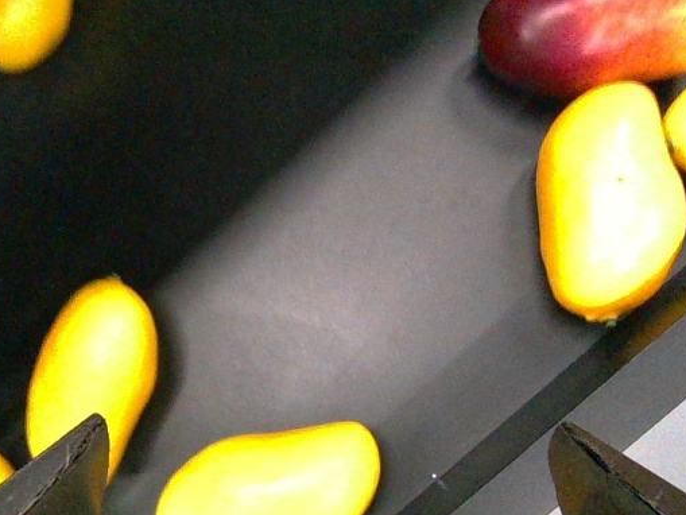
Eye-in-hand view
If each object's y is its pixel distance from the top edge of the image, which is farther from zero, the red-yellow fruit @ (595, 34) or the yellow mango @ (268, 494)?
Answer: the yellow mango
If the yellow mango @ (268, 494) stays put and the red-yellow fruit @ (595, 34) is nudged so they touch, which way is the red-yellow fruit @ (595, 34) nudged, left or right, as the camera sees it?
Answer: left
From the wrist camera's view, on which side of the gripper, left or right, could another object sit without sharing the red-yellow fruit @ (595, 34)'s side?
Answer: left
